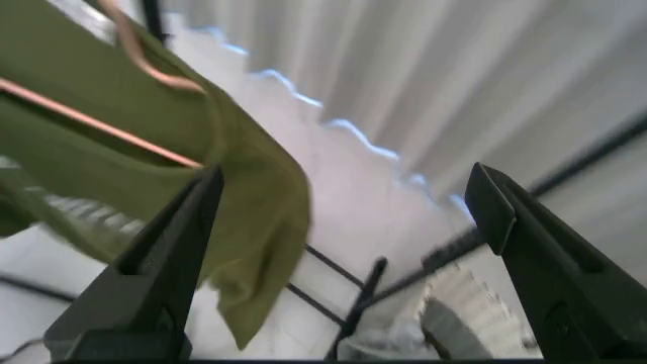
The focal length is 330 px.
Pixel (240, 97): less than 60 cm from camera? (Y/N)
N.
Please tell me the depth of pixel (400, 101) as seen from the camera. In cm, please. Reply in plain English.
Pixel (400, 101) sits 120.8 cm from the camera.
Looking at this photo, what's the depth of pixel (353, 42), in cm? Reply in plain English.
The distance from the camera to pixel (353, 42) is 115.3 cm.
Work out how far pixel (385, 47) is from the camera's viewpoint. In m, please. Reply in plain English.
In this image, the depth of pixel (385, 47) is roughly 1.106 m.
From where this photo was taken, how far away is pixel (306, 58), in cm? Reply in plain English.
The range from the camera to pixel (306, 58) is 134.4 cm.
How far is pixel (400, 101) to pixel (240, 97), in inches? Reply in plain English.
The estimated distance from pixel (240, 97) to pixel (400, 101) is 26.6 in.
